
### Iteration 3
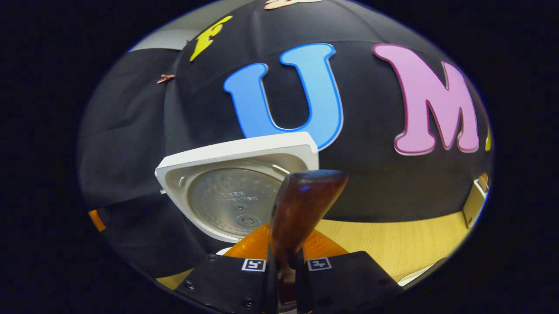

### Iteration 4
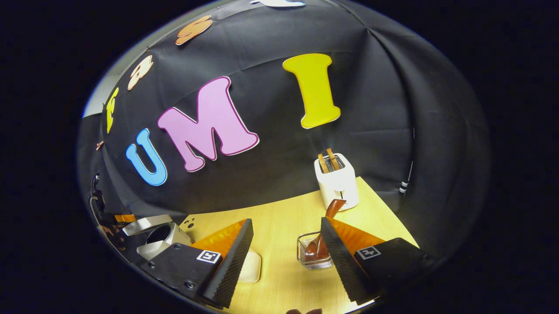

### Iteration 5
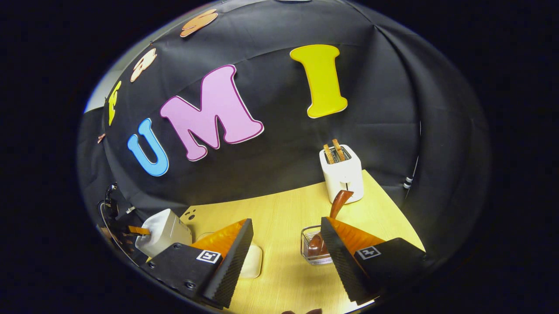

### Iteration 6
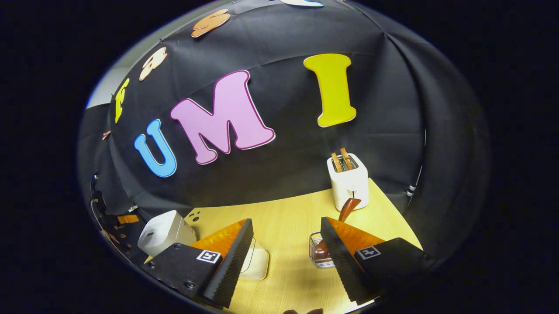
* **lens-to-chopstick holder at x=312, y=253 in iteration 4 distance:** 25.0cm
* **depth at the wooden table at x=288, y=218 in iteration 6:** 51.7cm
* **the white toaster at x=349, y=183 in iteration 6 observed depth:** 38.6cm
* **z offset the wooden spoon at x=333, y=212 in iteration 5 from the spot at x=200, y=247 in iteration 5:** 17.3cm
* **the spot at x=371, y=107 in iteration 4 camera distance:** 41.8cm
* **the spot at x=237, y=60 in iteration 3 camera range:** 26.7cm
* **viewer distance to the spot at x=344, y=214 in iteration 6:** 25.2cm
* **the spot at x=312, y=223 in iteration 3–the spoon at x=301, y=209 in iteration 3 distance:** 1.4cm
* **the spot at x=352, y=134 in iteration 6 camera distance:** 50.5cm
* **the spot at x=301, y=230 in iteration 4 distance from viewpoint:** 42.6cm
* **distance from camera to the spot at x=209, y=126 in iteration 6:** 44.2cm
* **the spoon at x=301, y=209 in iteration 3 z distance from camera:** 6.2cm
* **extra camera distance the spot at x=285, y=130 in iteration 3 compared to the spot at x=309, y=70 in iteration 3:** 9.4cm
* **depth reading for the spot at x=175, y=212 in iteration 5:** 65.9cm
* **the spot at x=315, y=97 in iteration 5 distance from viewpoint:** 41.4cm
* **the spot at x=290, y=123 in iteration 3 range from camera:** 31.5cm
